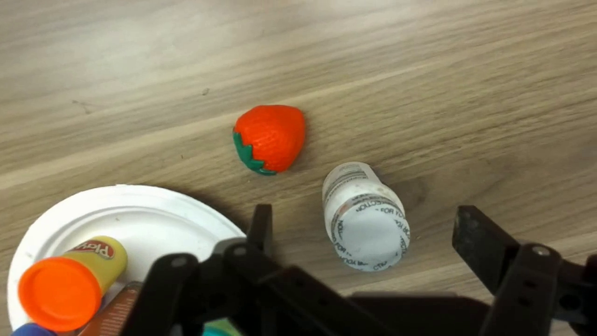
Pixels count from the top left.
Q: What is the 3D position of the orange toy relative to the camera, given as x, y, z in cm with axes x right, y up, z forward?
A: (-1.5, 2.1, 21.0)
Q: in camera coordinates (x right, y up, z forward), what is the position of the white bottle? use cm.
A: (3.5, -3.0, 17.4)
